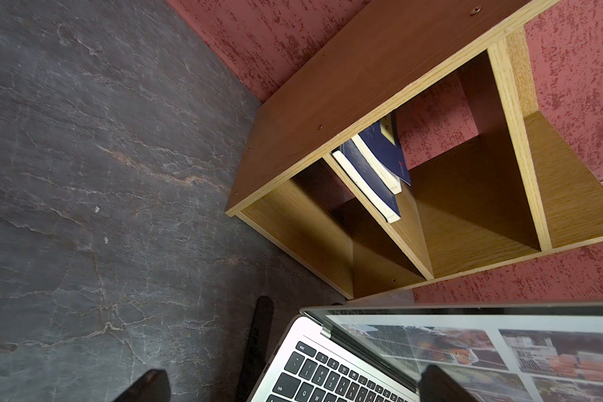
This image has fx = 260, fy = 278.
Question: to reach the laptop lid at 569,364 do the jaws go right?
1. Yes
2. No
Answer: 1

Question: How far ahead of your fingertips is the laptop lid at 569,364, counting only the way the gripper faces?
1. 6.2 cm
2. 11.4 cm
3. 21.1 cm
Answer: 1

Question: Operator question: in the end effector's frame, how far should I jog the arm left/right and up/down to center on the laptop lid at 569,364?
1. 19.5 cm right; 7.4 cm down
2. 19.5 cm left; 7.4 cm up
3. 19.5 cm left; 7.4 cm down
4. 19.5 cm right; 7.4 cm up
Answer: 1

